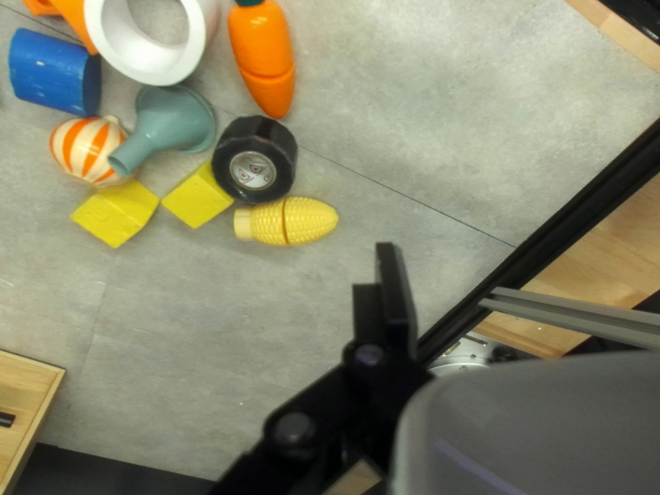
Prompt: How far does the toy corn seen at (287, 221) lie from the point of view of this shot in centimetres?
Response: 37.0 centimetres

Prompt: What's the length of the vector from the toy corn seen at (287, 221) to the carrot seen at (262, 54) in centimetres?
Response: 12.4 centimetres

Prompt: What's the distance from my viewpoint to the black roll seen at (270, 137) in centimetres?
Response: 32.8 centimetres

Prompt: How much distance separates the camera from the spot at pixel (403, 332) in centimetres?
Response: 11.0 centimetres

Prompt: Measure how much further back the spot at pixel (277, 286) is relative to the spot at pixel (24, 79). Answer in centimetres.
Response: 16.2 centimetres

